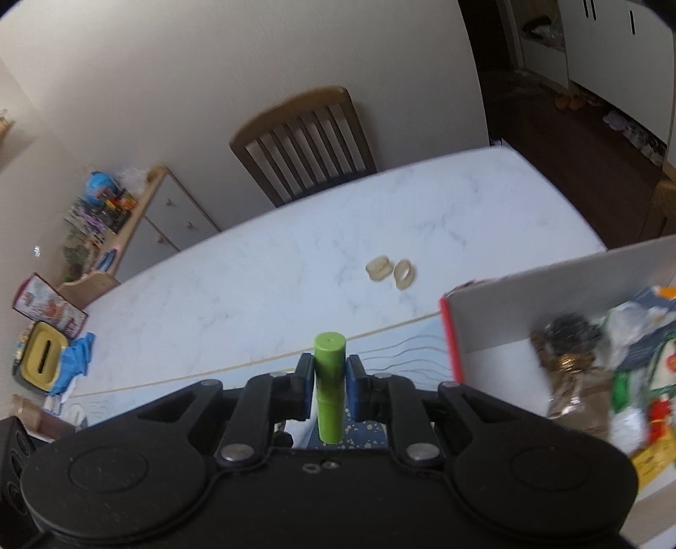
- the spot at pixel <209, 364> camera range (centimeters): 42
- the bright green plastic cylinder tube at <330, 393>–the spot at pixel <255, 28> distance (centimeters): 111
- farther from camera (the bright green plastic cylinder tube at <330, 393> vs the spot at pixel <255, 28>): spot at pixel <255, 28>
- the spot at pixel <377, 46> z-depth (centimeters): 83
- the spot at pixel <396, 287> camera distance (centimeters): 37
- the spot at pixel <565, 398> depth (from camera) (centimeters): 19
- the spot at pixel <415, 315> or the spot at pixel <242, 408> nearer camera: spot at pixel <242, 408>
